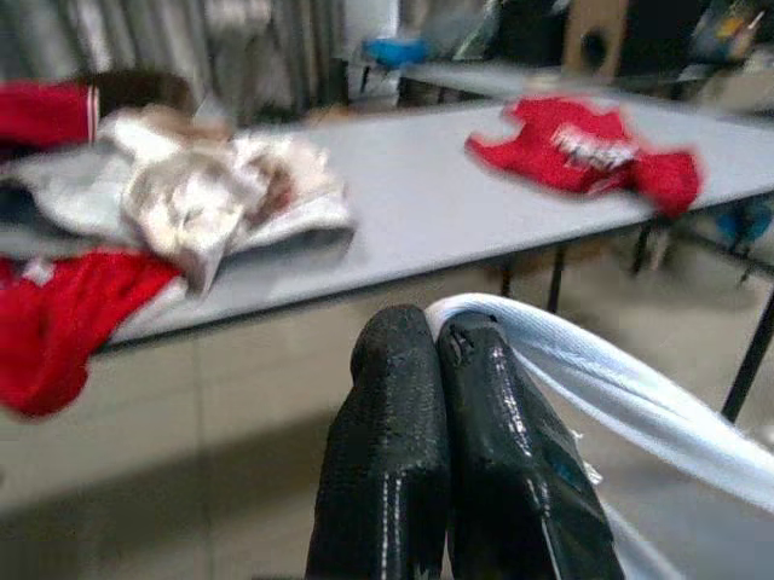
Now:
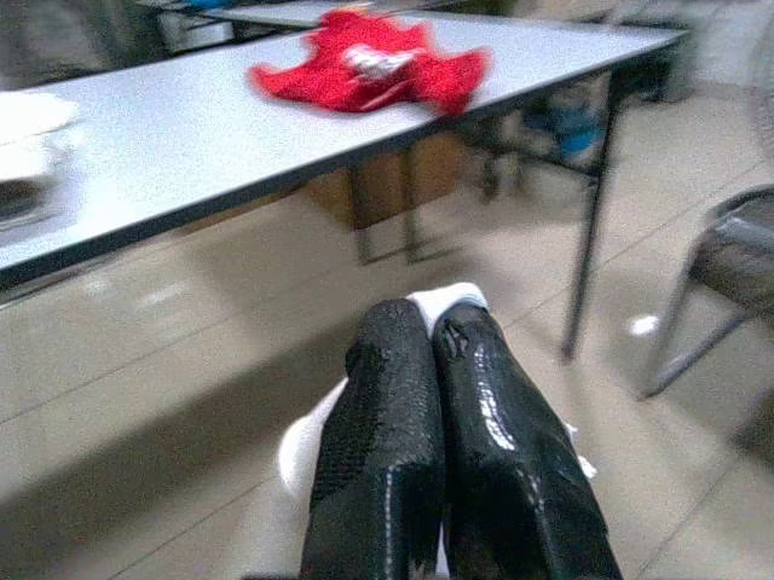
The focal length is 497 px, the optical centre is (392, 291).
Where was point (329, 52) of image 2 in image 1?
[538, 131]
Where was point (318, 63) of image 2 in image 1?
[529, 141]
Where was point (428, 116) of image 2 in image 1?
[647, 208]
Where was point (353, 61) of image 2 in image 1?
[568, 145]
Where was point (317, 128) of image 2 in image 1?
[549, 207]
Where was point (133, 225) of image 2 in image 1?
[418, 272]
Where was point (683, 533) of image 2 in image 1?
out of view
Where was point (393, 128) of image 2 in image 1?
[620, 218]
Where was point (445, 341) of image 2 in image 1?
on the gripper
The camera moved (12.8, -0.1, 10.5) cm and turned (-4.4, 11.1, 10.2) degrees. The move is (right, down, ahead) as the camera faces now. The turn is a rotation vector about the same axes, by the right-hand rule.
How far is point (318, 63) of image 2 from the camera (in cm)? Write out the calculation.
In image 1: (529, 141)
Lens distortion: small
With the camera's turn undone = (529, 141) rotated by (4.4, -11.1, -10.2) degrees = (401, 90)
Parallax in x = 401 - 318 = 83 px
Pixels from centre = 401 - 392 = 9 px
Depth = (focal length * move right - pixels from centre * move ahead) / parallax = (497 * 12.8 - 9 * 10.5) / 83 = (6361.6 - 94.5) / 83 = 6267.1 / 83 = 75.5 cm
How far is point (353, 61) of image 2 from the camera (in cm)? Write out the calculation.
In image 1: (568, 145)
Lens distortion: small
With the camera's turn undone = (568, 145) rotated by (4.4, -11.1, -10.2) degrees = (438, 90)
Parallax in x = 438 - 353 = 85 px
Pixels from centre = 438 - 392 = 46 px
Depth = (focal length * move right - pixels from centre * move ahead) / parallax = (497 * 12.8 - 46 * 10.5) / 85 = (6361.6 - 483) / 85 = 5878.6 / 85 = 69.2 cm
